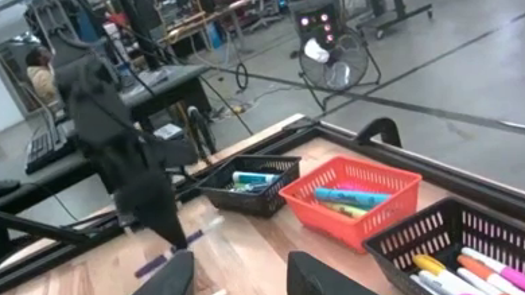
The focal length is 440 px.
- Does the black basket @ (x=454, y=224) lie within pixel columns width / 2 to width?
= yes
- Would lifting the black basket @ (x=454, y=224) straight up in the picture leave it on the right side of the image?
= yes
